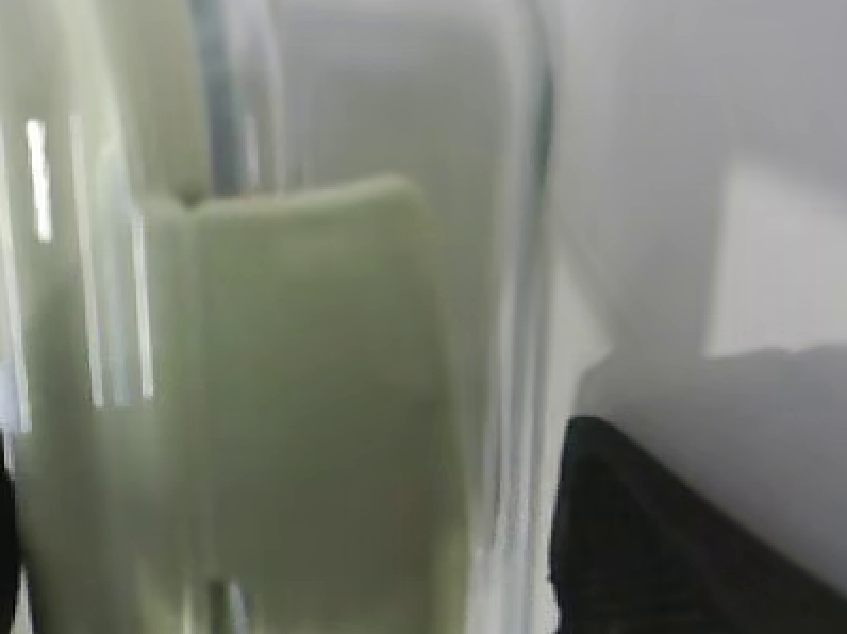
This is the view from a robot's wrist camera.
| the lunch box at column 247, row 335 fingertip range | 1.7 inches. |
